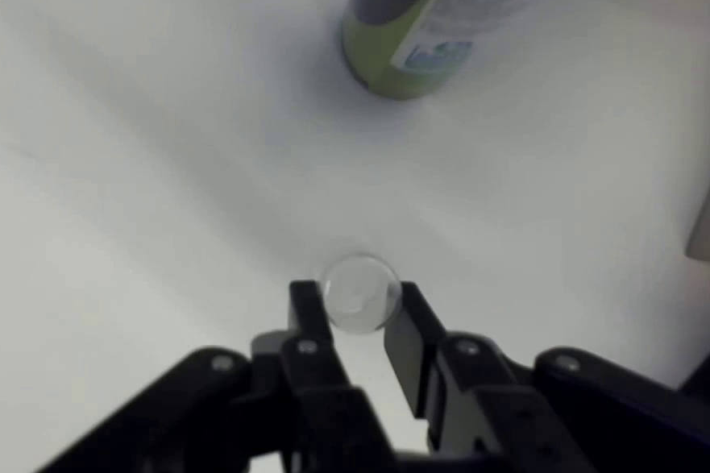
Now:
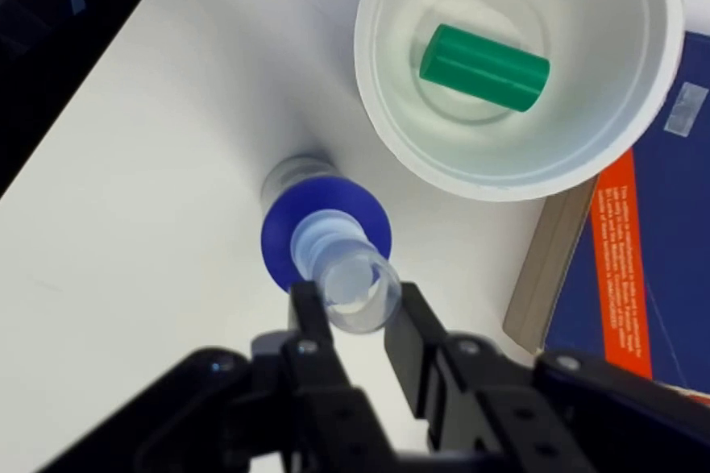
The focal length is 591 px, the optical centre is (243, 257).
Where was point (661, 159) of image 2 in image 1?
out of view
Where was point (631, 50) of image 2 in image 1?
out of view
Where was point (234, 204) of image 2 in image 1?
[299, 51]
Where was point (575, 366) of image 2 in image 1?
on the gripper
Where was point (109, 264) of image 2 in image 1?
[118, 130]
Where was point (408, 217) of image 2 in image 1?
[550, 83]
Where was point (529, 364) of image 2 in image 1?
out of view
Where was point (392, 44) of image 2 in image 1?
out of view
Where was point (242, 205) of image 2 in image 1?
[310, 54]
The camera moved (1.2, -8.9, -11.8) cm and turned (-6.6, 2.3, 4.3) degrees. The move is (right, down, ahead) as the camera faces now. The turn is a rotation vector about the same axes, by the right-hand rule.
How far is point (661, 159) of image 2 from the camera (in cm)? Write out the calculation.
Match in image 1: out of view, so can't triangulate
Depth by eye: about 31.4 cm
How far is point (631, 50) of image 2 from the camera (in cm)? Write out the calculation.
Match in image 1: out of view, so can't triangulate
Depth by eye: about 30.6 cm
